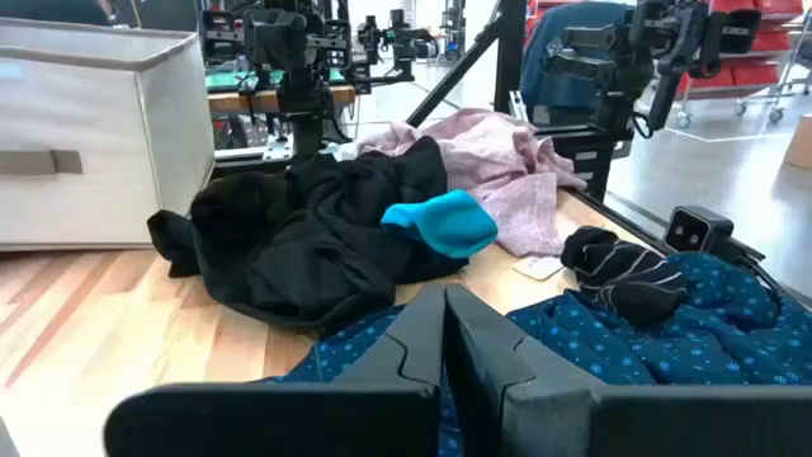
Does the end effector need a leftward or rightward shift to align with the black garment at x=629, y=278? Right
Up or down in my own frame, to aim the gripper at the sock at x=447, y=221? Down
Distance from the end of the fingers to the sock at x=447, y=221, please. Approximately 0.292 m
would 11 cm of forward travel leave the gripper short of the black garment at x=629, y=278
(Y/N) Y
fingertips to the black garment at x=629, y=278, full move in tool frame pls 0.169 m right; 0.093 m down; 0.204 m forward
